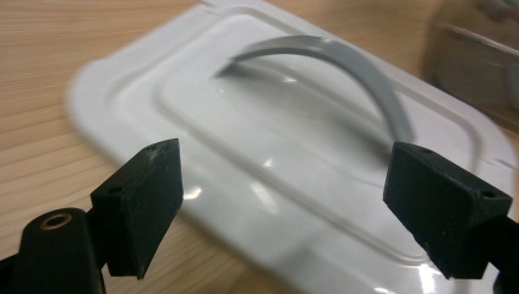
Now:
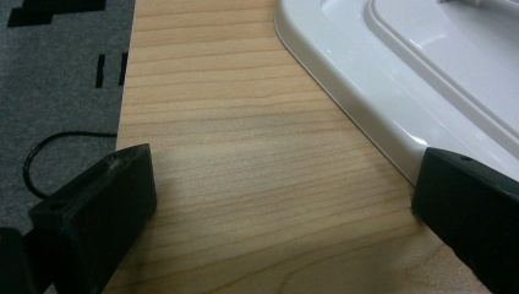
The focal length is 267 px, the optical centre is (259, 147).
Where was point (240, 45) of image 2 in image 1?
[37, 148]
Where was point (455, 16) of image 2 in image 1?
[228, 86]
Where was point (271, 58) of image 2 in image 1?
[72, 154]
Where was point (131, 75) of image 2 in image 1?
out of view
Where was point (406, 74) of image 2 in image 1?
[195, 142]
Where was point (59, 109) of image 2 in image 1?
out of view
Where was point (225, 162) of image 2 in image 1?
hidden
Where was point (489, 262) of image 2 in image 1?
on the gripper
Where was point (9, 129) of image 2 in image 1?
out of view
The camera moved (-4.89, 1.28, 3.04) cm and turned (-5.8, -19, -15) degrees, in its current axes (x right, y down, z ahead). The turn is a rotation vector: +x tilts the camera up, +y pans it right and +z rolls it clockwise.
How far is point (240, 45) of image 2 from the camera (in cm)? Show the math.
In image 1: (37, 148)
Lens distortion: small
With the camera's turn undone = (37, 148) rotated by (5.8, 19, 15) degrees = (164, 85)
Parallax in x = 164 − 240 = -76 px
Pixels from centre = 164 − 259 = -95 px
Depth = (focal length × move right − pixels from centre × move ahead) / parallax = (267 × (-4.89) − (-95) × 3.04) / (-76) = (-1305.63 − (-288.8)) / (-76) = -1016.83 / (-76) = 13.4 cm
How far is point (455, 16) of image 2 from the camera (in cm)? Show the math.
In image 1: (228, 86)
Lens distortion: small
With the camera's turn undone = (228, 86) rotated by (5.8, 19, 15) degrees = (339, 60)
Parallax in x = 339 − 455 = -116 px
Pixels from centre = 339 − 259 = 80 px
Depth = (focal length × move right − pixels from centre × move ahead) / parallax = (267 × (-4.89) − 80 × 3.04) / (-116) = (-1305.63 − 243.2) / (-116) = -1548.83 / (-116) = 13.4 cm
